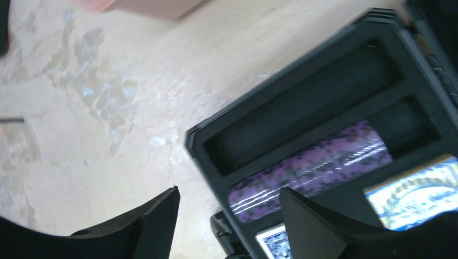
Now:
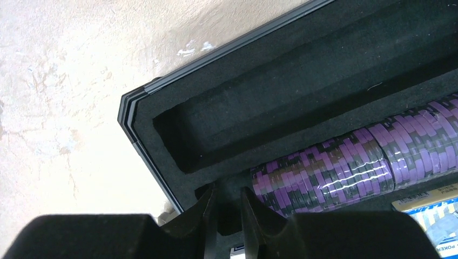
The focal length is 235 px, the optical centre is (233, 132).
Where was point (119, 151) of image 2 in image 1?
hidden
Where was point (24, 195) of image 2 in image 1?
[135, 174]
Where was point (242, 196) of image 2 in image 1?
on the gripper
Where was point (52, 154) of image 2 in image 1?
[160, 144]
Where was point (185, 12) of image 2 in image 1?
[266, 50]
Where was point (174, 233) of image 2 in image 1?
on the gripper
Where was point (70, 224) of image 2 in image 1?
on the gripper
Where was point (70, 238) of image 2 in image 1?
on the gripper
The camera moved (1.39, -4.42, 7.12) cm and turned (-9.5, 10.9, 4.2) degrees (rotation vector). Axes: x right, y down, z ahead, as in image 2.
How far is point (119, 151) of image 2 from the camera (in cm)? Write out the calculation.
Same point in image 1: hidden, so can't triangulate
Depth by eye: about 20.5 cm
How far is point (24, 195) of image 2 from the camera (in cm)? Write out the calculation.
Same point in image 1: (135, 174)
Lens distortion: small
Corrected for the turn = (135, 174) rotated by (9.5, -10.9, -4.2) degrees = (82, 146)
Shift in x = 82 - 24 = 58 px
Pixels from centre = 82 - 233 = -151 px
Depth = (focal length * move right - pixels from centre * move ahead) / shift = (235 * 1.39 - (-151) * 7.12) / 58 = (326.65 - (-1075.12)) / 58 = 1401.77 / 58 = 24.2 cm
